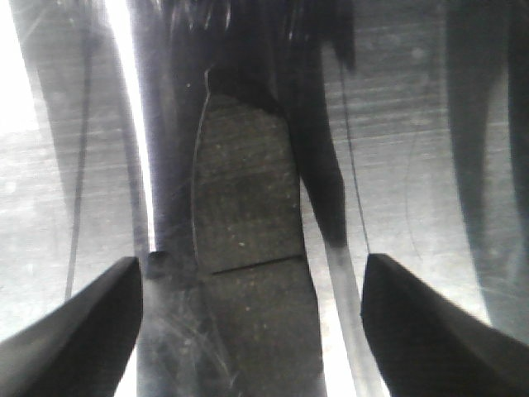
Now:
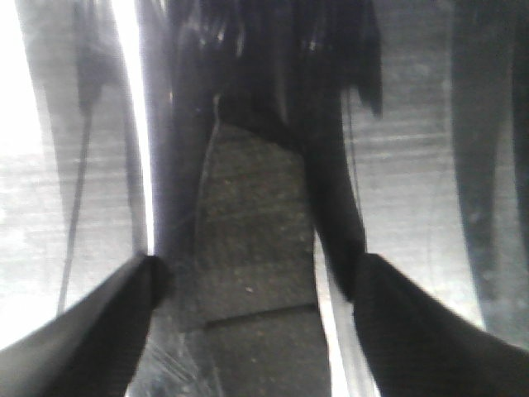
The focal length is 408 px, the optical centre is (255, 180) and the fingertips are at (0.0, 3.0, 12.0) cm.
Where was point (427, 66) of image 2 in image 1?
[399, 36]
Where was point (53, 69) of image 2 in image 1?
[56, 50]
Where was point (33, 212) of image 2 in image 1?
[41, 184]
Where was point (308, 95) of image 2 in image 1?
[290, 67]
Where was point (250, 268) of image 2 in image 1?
[241, 225]
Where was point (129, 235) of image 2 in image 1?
[130, 201]
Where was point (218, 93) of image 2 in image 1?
[208, 67]
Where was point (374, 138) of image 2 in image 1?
[353, 103]
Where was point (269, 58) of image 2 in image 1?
[251, 32]
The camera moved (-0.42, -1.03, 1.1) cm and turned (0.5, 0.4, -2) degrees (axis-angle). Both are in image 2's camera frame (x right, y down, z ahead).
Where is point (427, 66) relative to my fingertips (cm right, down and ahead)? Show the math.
In image 1: (399, 36)
Lens distortion: small
With the camera's turn undone = (399, 36) rotated by (-0.5, -0.4, 2) degrees = (400, 45)
Disparity in x = 400 − 427 = -27 px
Pixels from centre = 400 − 255 = 145 px
Depth = (focal length × move right − pixels from centre × move ahead) ÷ disparity = (408 × (-0.42) − 145 × 1.1) ÷ (-27) = (-171.36 − 159.5) ÷ (-27) = -330.86 ÷ (-27) = 12.3 cm
Right of the camera = (x − centre x) × depth ÷ focal length = (427 − 255) × 12.3 ÷ 408 = 5.2 cm
Down from the camera = (y − centre y) × depth ÷ focal length = (66 − 180) × 12.3 ÷ 408 = -3.4 cm
From the fingertips = (right, down, depth) − fingertips = (5.2, -3.4, 12.3) − (0.0, 3.0, 12.0) = (5.2, -6.4, 0.3) cm
Between the fingers? no
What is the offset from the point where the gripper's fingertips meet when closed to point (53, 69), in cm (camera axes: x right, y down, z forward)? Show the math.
In image 1: (56, 50)
Lens distortion: small
With the camera's turn undone = (56, 50) rotated by (-0.5, -0.4, 2) degrees = (58, 47)
Disparity in y = 47 − 69 = -22 px
Pixels from centre = 47 − 180 = -133 px
Depth = (focal length × move down − pixels from centre × move ahead) ÷ disparity = (408 × (-1.03) − (-133) × 1.1) ÷ (-22) = (-420.24 − (-146.3)) ÷ (-22) = -273.94 ÷ (-22) = 12.5 cm
Right of the camera = (x − centre x) × depth ÷ focal length = (53 − 255) × 12.5 ÷ 408 = -6.2 cm
Down from the camera = (y − centre y) × depth ÷ focal length = (69 − 180) × 12.5 ÷ 408 = -3.4 cm
From the fingertips = (right, down, depth) − fingertips = (-6.2, -3.4, 12.5) − (0.0, 3.0, 12.0) = (-6.2, -6.4, 0.5) cm
Between the fingers? no
